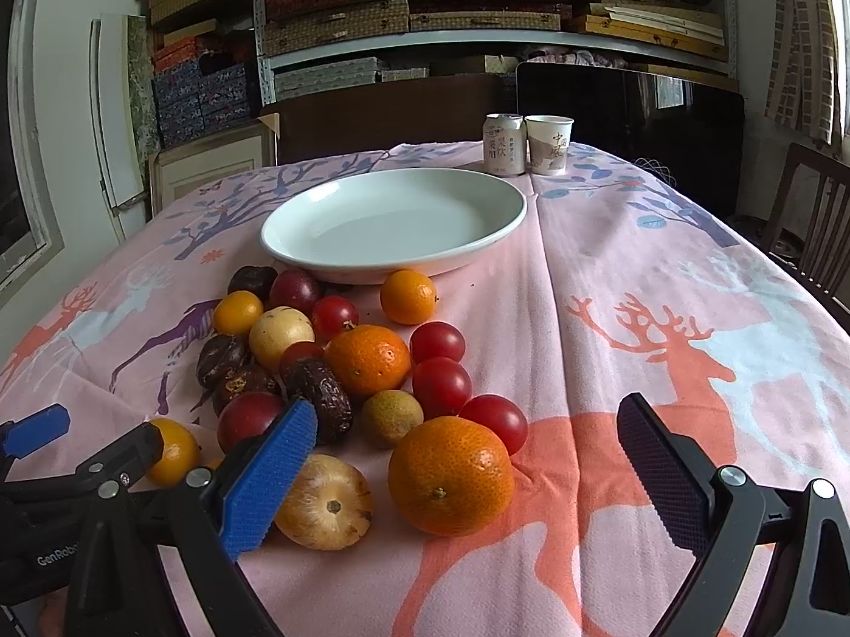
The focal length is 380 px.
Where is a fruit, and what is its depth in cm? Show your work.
Location: (368, 366)
Edges: (349, 327), (389, 390)
Apparent size = sqrt((389 - 349)^2 + (390 - 327)^2) = 75 px
True size: about 3.7 cm
Distance = focal length * true size / apparent size = 380 * 3.7 / 75 = 18.7 cm
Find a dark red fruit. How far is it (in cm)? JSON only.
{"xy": [293, 292], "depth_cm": 23.6}
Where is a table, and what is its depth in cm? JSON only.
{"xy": [680, 304], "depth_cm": 25.0}
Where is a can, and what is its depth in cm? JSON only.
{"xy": [504, 143], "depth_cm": 50.6}
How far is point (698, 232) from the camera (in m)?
0.339
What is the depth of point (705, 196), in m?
1.257
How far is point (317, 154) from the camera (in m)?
1.217
